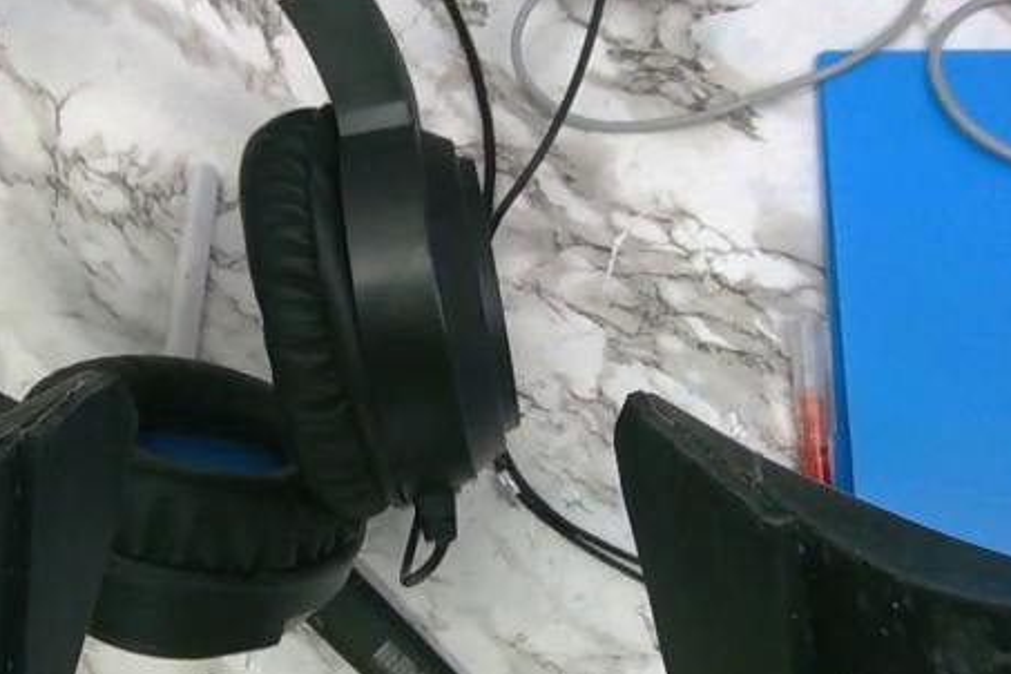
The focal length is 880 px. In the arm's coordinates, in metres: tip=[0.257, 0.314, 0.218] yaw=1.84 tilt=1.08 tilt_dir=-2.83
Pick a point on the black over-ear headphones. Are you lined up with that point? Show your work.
Black over-ear headphones: pixel (380, 320)
Where the gripper would land if it went straight down: (396, 438)
Error right in the picture ≈ -0.001 m
Error up in the picture ≈ 0.025 m
Picture right, in the arm's axes = (cos(yaw), sin(yaw)) = (cos(1.84), sin(1.84)) = (-0.266, 0.964)
Picture up, in the arm's axes = (-sin(yaw), cos(yaw)) = (-0.964, -0.266)
Move = error right · picture right + error up · picture up = -0.001 · (-0.266, 0.964) + 0.025 · (-0.964, -0.266) = (-0.024, -0.008) m
Target = tip + move = (0.257, 0.314) + (-0.024, -0.008) = (0.233, 0.306) m
Length of the move = √((-0.024)² + (-0.008)²) = 0.025 m
Lined up (within 0.02 m)? 0.025 ≥ 0.02, so no
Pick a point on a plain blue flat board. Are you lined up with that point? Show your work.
Plain blue flat board: pixel (958, 277)
Where the gripper would land if it went straight down: (396, 438)
Error right in the picture ≈ 0.201 m
Error up in the picture ≈ 0.062 m
Picture right, in the arm's axes = (cos(yaw), sin(yaw)) = (cos(1.84), sin(1.84)) = (-0.266, 0.964)
Picture up, in the arm's axes = (-sin(yaw), cos(yaw)) = (-0.964, -0.266)
Move = error right · picture right + error up · picture up = 0.201 · (-0.266, 0.964) + 0.062 · (-0.964, -0.266) = (-0.113, 0.177) m
Target = tip + move = (0.257, 0.314) + (-0.113, 0.177) = (0.144, 0.491) m
Length of the move = √((-0.113)² + 0.177²) = 0.210 m
Lined up (within 0.02 m)? 0.210 ≥ 0.02, so no
